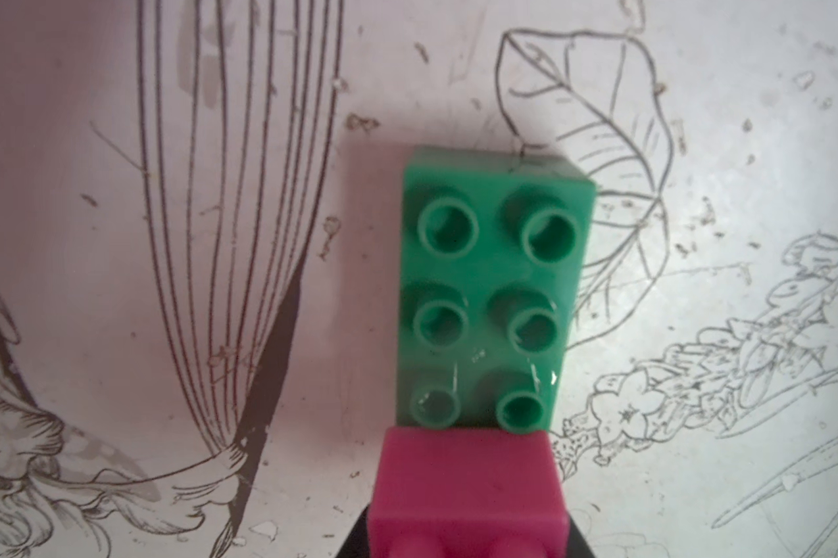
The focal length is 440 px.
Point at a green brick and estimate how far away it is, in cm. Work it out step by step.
Pixel: (494, 235)
Edge pixels: (401, 285), (574, 299)
Apparent size = sqrt((574 - 401)^2 + (299 - 285)^2) = 174 px
True size: about 3.0 cm
Depth = focal length * true size / apparent size = 440 * 3.0 / 174 = 7.6 cm
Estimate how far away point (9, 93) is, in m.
0.080
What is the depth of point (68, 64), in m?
0.079
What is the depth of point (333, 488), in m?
0.120
